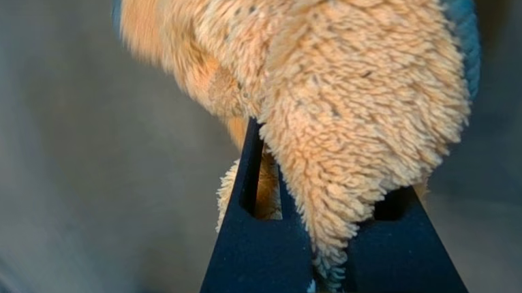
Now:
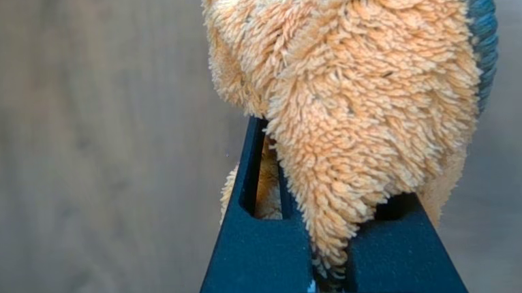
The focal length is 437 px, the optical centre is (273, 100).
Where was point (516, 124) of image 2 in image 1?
out of view
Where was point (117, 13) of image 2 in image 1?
out of view
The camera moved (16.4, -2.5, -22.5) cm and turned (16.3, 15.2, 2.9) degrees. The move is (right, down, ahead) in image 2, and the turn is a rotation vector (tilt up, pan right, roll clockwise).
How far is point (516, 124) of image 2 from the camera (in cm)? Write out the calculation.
In image 1: out of view, so can't triangulate
Estimated depth ≈ 27.0 cm
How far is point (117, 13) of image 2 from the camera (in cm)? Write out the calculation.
In image 1: out of view, so can't triangulate
Estimated depth ≈ 32.6 cm
